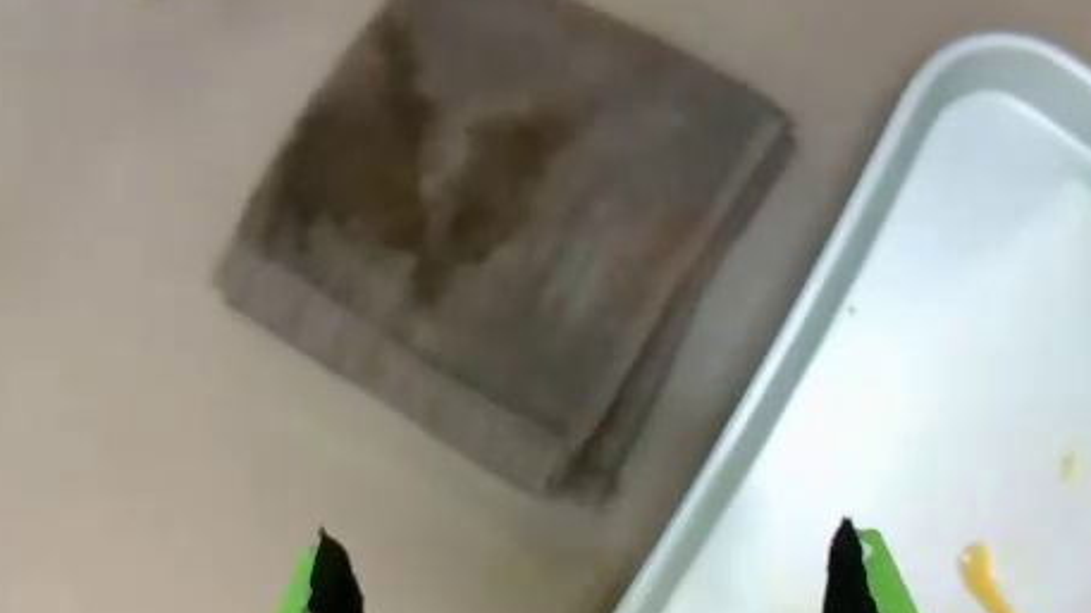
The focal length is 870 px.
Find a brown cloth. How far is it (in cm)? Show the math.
Location: (495, 199)
Edges: (400, 411), (604, 12)
Size in the image = sqrt((604 - 400)^2 + (411 - 12)^2) = 448 px
Actual size ≈ 17.0 cm
Distance from the camera = focal length * actual size / size in the image = 870 * 17.0 / 448 = 33.0 cm
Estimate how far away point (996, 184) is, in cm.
27.7
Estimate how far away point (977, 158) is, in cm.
28.0
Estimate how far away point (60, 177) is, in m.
0.382
